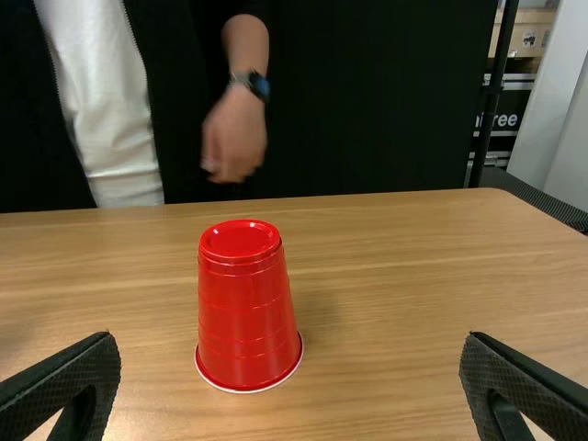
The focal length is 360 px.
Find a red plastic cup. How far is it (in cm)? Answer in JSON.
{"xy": [250, 349], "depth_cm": 26.8}
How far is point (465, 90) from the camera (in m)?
0.844
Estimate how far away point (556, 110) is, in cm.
186.3
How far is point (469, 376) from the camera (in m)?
0.090
